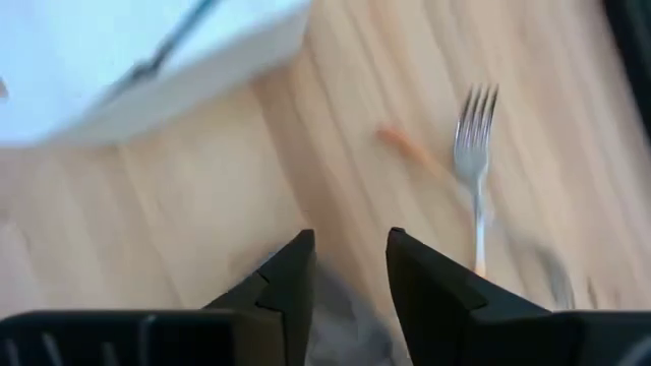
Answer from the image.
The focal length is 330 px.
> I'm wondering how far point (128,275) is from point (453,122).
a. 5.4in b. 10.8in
b. 10.8in
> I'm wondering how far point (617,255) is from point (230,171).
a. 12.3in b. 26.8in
a. 12.3in
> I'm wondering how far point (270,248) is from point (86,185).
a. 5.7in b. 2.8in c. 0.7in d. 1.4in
a. 5.7in
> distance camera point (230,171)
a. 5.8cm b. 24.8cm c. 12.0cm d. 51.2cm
b. 24.8cm
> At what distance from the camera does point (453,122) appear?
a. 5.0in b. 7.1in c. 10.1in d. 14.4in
c. 10.1in
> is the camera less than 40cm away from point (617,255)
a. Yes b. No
a. Yes
